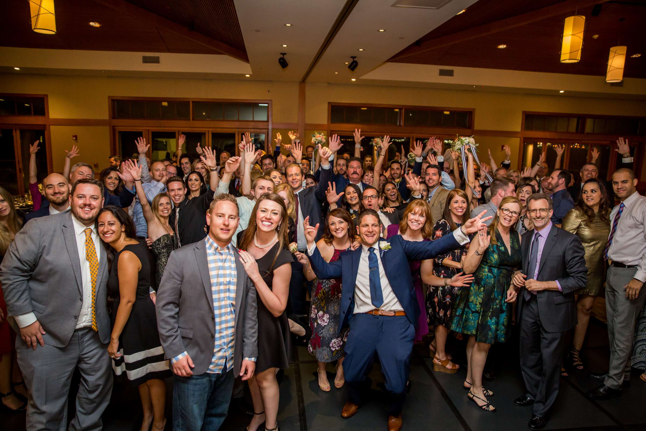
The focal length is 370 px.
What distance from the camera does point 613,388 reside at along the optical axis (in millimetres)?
3092

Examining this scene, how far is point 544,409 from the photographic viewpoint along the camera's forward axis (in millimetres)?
2707

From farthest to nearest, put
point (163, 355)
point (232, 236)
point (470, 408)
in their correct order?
1. point (470, 408)
2. point (163, 355)
3. point (232, 236)

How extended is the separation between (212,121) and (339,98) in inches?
135

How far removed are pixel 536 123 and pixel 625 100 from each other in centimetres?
264

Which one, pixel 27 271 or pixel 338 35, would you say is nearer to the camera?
pixel 27 271

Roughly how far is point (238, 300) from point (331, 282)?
112 centimetres

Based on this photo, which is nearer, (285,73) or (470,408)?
(470,408)

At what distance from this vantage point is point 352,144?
1044cm

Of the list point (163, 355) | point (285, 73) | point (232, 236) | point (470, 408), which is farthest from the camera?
point (285, 73)

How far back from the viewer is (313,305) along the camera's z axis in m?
3.13

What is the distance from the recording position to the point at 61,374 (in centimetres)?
221

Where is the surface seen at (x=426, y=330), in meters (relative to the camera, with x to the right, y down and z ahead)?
(0.84, 0.94, 3.05)

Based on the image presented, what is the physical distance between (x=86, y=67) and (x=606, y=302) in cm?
1042

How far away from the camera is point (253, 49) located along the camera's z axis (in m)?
6.88

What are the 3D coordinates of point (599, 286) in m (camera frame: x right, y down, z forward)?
(2.64, 0.68, 3.56)

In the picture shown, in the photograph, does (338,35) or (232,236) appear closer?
(232,236)

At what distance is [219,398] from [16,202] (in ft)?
20.3

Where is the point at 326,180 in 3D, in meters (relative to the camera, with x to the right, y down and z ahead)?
(0.04, -0.37, 3.93)

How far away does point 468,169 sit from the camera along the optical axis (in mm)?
4773

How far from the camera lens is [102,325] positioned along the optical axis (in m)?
2.28

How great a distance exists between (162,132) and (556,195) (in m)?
8.98

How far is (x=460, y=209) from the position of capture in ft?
11.3
